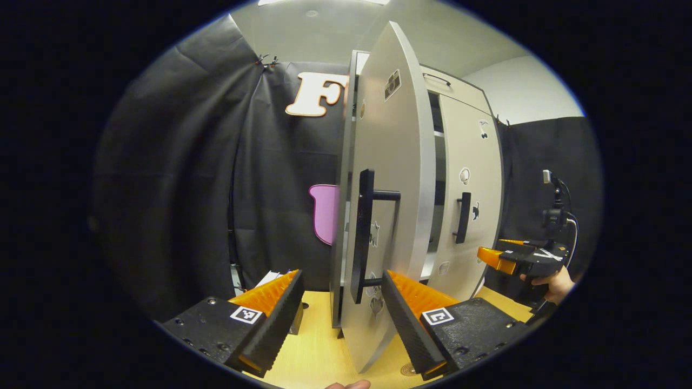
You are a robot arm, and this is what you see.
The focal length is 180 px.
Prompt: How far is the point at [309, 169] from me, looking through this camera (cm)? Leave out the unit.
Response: 67.2

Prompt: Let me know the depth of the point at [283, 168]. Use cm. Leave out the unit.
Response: 66.0

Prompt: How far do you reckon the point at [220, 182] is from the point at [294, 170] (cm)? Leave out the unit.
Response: 30.1

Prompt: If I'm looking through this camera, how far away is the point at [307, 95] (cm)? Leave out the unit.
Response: 62.8

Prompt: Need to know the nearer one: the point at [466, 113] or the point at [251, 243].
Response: point at [466, 113]

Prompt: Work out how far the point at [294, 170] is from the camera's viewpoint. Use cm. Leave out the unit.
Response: 66.7

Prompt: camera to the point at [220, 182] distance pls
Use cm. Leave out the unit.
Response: 50.3

